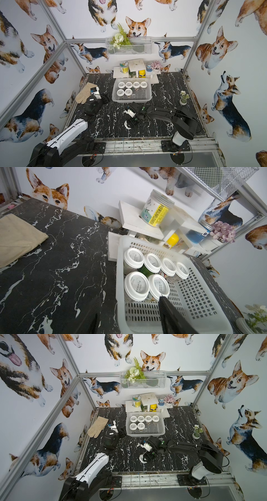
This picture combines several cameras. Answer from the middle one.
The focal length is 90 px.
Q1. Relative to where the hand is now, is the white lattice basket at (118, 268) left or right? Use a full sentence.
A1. With respect to the fingers, the white lattice basket at (118, 268) is located on the left.

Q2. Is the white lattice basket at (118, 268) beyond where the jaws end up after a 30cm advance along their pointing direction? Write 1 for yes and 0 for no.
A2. 0

